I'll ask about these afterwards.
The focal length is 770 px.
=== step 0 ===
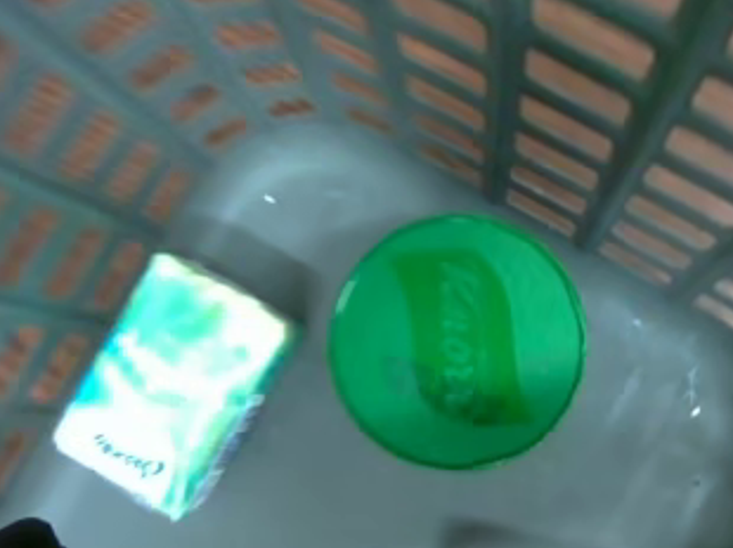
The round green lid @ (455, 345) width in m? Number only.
0.061
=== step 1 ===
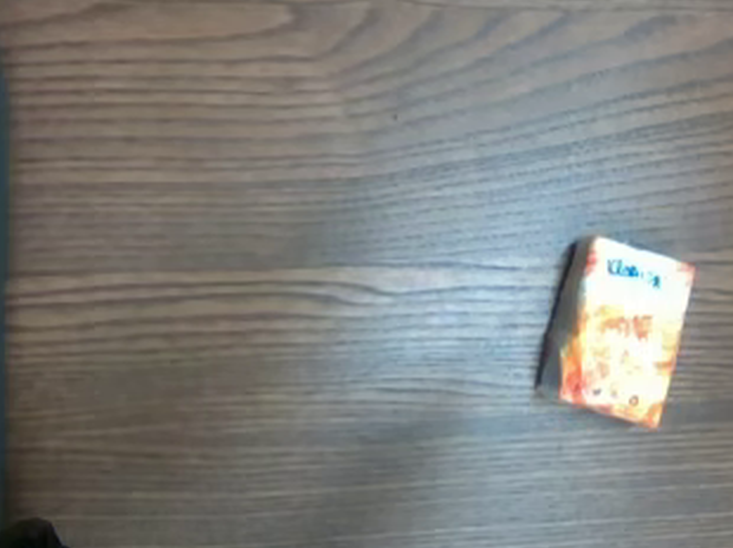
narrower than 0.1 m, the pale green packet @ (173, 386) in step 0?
Yes.
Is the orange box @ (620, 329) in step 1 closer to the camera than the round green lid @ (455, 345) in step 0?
No.
